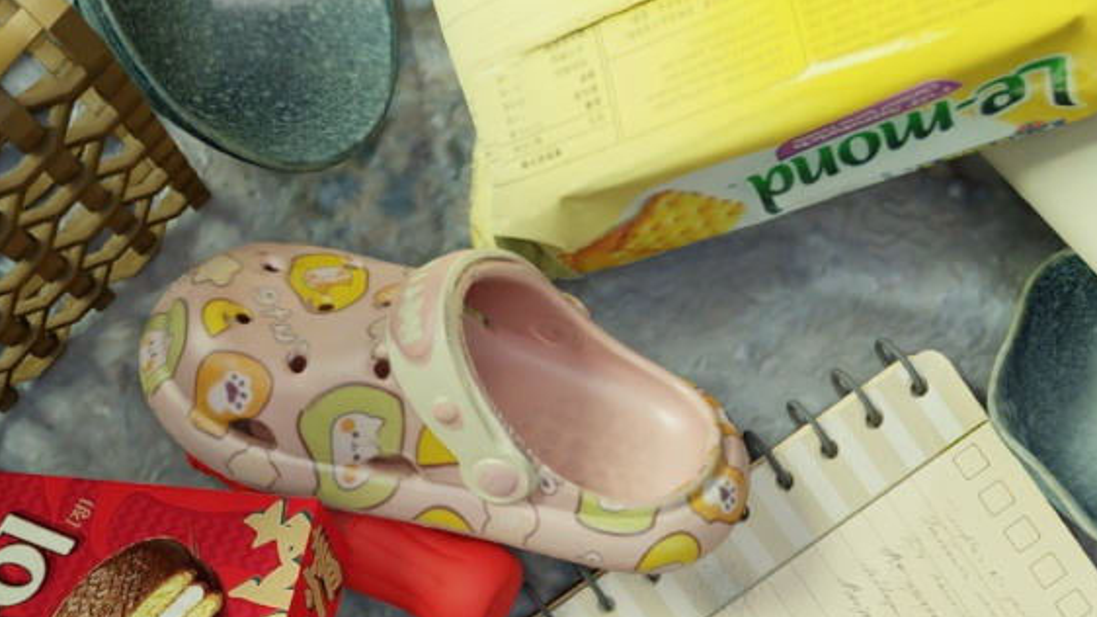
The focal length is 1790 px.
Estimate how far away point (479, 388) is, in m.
0.513
